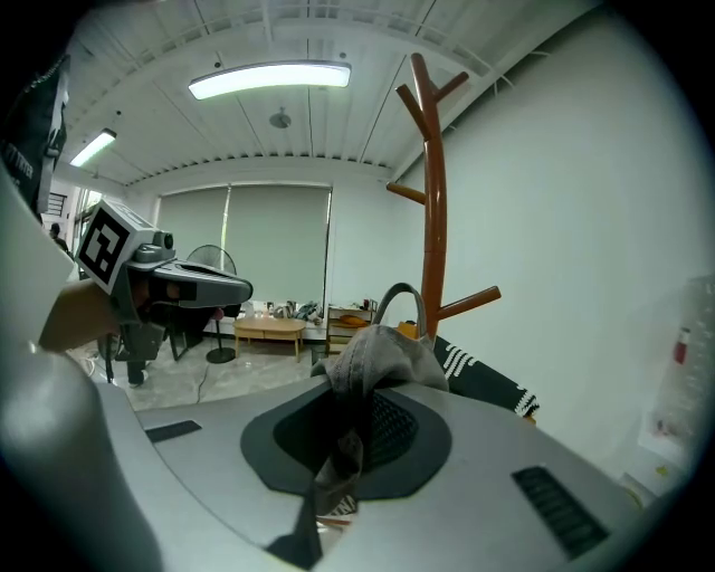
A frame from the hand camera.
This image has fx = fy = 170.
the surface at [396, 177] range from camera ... 91.0 in
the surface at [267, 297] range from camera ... 100.8 in
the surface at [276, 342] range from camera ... 97.8 in
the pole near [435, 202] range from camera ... 8.6 in
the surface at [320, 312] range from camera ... 102.1 in
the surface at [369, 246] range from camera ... 101.8 in
